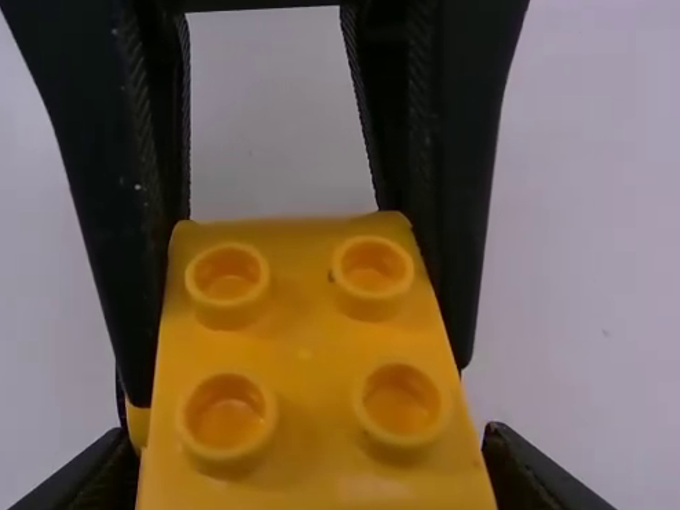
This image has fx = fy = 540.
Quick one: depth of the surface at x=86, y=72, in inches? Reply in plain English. The z-distance from the camera to the surface at x=86, y=72 is 2.2in.
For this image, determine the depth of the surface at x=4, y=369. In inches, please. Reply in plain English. The z-distance from the camera to the surface at x=4, y=369 is 4.5in.
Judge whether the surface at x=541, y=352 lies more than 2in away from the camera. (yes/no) Yes.
